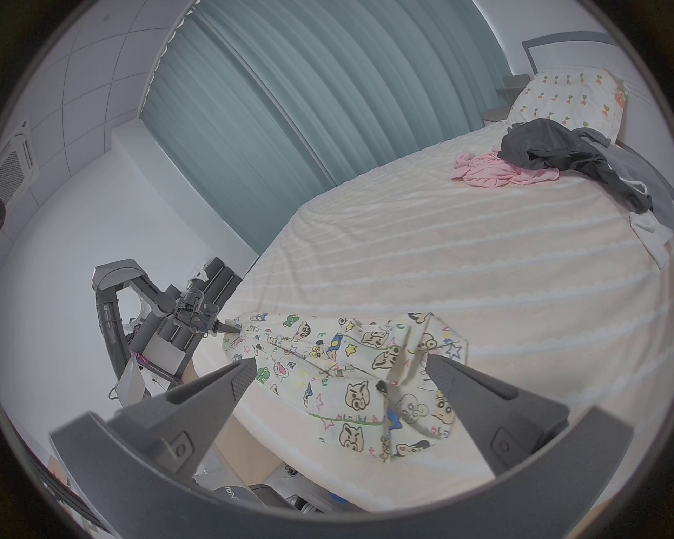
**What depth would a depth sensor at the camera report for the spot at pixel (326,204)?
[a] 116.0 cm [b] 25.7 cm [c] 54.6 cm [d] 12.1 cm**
a

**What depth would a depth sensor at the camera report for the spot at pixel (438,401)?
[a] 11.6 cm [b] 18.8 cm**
b

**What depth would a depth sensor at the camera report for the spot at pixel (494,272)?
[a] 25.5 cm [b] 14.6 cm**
a

